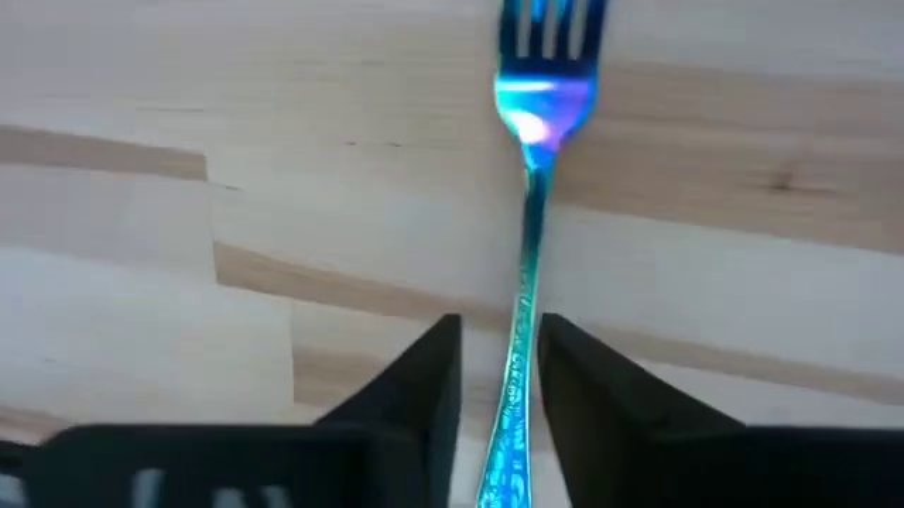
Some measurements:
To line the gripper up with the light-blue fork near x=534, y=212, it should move 1 centimeter right and 3 centimeters up.
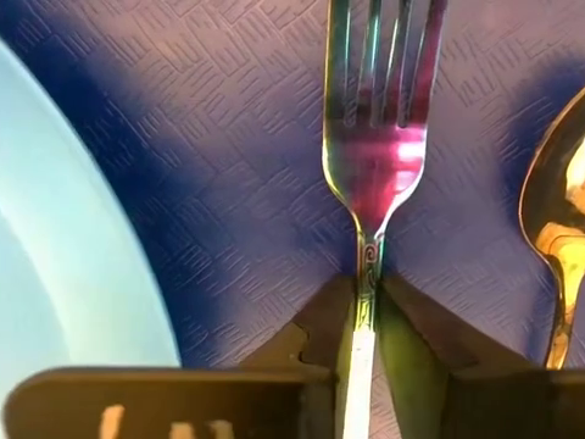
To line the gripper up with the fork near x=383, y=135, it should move 0 centimeters right and 4 centimeters up.
